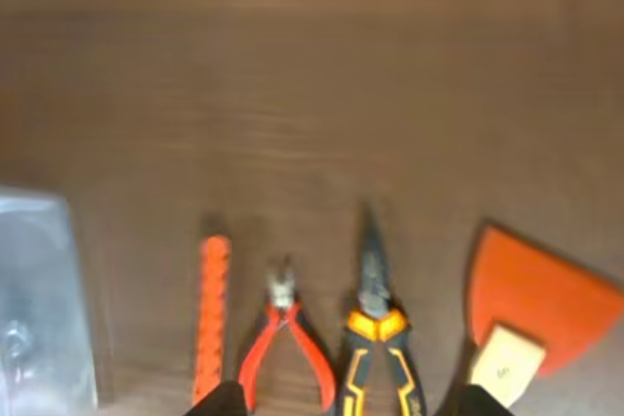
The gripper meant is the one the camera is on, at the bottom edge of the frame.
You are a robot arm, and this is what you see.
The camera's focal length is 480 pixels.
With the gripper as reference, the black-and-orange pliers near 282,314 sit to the left.
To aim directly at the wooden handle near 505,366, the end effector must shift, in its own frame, down.
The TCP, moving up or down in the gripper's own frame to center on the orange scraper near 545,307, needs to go 0.10 m down.
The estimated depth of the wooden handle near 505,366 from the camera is 0.31 m.
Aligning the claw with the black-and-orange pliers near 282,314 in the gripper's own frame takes 0.04 m left and 0.11 m down.
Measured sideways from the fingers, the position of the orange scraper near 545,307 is 0.12 m right.
